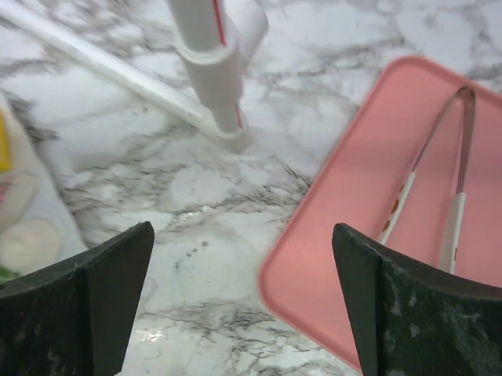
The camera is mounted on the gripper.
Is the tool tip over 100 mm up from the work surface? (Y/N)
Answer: Y
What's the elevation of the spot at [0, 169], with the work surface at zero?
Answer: roughly 36 mm
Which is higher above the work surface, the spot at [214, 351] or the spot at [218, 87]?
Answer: the spot at [218, 87]
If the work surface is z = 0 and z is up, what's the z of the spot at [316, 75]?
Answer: roughly 0 mm
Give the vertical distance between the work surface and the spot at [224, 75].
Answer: roughly 154 mm
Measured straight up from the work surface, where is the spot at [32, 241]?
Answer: roughly 27 mm
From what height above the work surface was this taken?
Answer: roughly 318 mm
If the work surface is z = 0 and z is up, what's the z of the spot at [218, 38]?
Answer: roughly 181 mm
